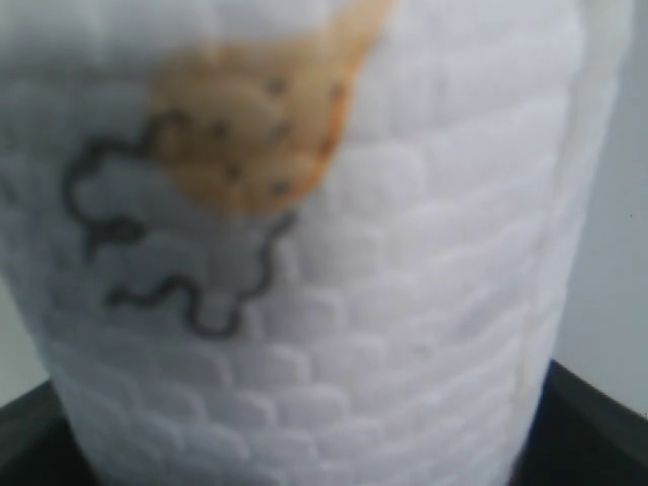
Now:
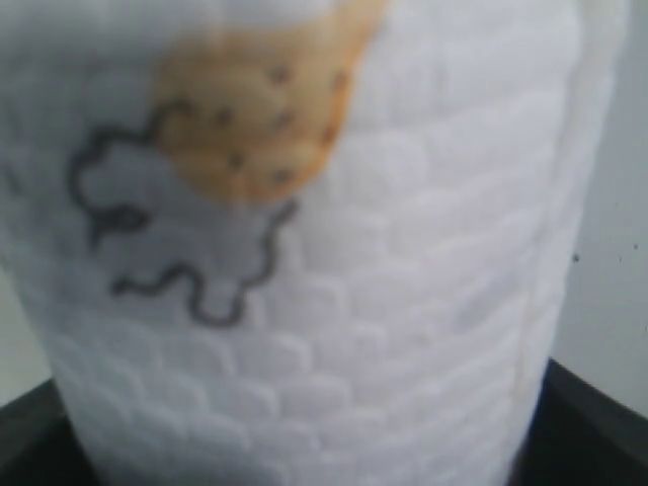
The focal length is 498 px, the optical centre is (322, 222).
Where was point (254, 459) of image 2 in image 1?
moved
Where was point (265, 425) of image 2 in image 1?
moved
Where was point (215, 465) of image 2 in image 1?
on the gripper
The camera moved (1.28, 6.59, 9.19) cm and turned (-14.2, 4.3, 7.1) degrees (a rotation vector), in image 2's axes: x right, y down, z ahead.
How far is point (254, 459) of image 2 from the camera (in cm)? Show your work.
Same point in image 1: it moved, so can't triangulate
Depth by eye ≈ 5.8 cm
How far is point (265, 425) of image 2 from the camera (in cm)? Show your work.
Same point in image 1: it moved, so can't triangulate
Depth by eye ≈ 5.7 cm
